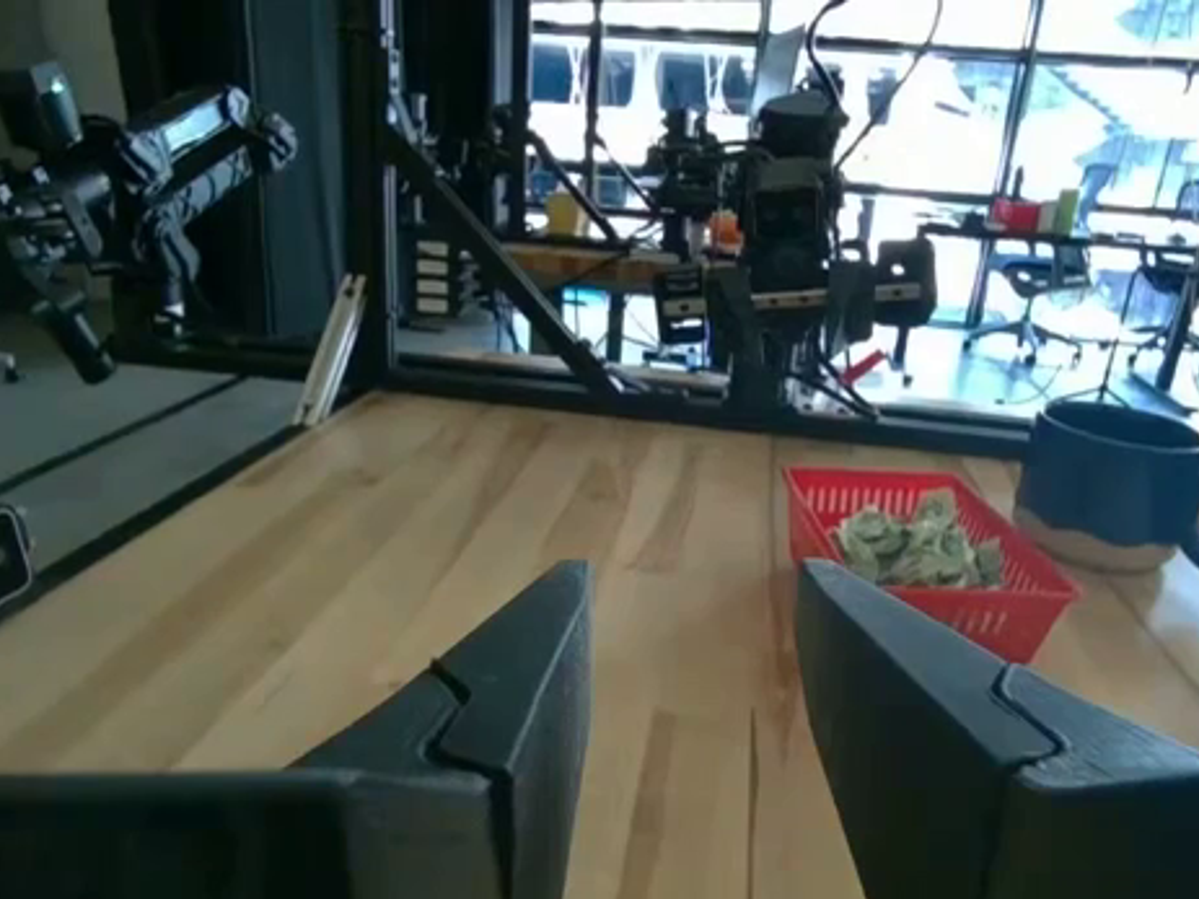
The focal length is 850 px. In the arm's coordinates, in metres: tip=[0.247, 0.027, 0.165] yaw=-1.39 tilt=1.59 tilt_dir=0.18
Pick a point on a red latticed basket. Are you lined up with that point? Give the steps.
Red latticed basket: pixel (1003, 617)
Spot straight below the gripper: below the image
Gap right in the image ≈ 0.162 m
Gap up in the image ≈ 0.241 m
Image right, in the arm's axes = (cos(yaw), sin(yaw)) = (cos(-1.39), sin(-1.39)) = (0.180, -0.984)
Image up, in the arm's axes = (-sin(yaw), cos(yaw)) = (0.984, 0.180)
Move = gap right × image right + gap up × image up = 0.162 × (0.180, -0.984) + 0.241 × (0.984, 0.180) = (0.266, -0.116) m
New position = tip + move = (0.247, 0.027) + (0.266, -0.116) = (0.513, -0.089) m
Length of the move = √(0.266² + (-0.116)²) = 0.290 m
Lined up (within 0.02 m)? 0.290 ≥ 0.02, so no
